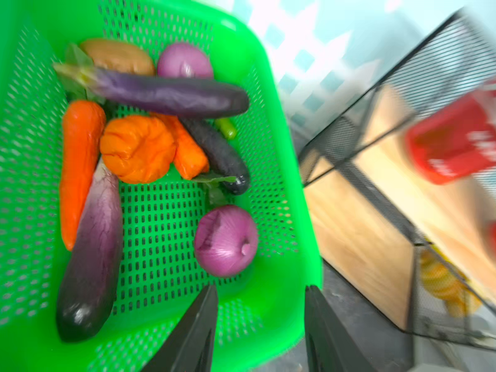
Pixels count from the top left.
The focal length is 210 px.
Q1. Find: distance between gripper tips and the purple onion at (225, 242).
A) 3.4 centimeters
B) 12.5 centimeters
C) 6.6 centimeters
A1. B

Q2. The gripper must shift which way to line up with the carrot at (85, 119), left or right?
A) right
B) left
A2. B

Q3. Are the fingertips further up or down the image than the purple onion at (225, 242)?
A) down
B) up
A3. A

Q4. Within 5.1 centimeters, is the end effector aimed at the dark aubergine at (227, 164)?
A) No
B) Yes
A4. B

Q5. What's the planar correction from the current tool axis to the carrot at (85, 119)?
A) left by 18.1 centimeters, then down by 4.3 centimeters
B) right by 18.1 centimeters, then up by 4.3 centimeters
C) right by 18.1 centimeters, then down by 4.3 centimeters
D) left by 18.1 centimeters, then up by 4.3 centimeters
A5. D

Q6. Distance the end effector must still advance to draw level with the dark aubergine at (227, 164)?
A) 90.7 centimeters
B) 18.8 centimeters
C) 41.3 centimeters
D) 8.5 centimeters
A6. B

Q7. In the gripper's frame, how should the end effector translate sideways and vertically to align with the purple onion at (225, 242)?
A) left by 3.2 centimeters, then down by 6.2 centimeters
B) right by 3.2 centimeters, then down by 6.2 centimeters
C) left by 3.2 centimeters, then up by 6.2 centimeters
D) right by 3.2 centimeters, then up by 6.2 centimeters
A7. A

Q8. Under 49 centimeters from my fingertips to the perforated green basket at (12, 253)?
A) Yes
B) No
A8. A

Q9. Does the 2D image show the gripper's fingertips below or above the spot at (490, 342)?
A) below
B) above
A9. B

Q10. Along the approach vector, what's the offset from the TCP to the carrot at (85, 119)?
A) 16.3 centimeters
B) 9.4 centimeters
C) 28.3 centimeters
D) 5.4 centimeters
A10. A

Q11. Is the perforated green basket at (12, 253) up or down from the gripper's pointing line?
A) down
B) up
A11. A

